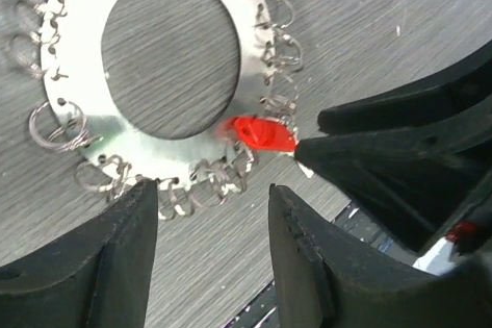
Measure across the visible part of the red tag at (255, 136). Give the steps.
Real span ~ 2.1 cm
Edges: (253, 150), (259, 116)
Apparent span = sqrt((259 - 253)**2 + (150 - 116)**2) = 35 px
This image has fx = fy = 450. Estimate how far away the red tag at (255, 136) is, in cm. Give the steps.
Distance from the camera = focal length * real span / apparent span = 450 * 2.1 / 35 = 27.0 cm
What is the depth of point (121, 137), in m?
0.22
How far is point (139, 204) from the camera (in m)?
0.12
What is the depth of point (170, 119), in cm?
24.1
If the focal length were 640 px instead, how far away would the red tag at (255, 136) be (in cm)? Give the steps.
Distance from the camera = focal length * real span / apparent span = 640 * 2.1 / 35 = 38.4 cm
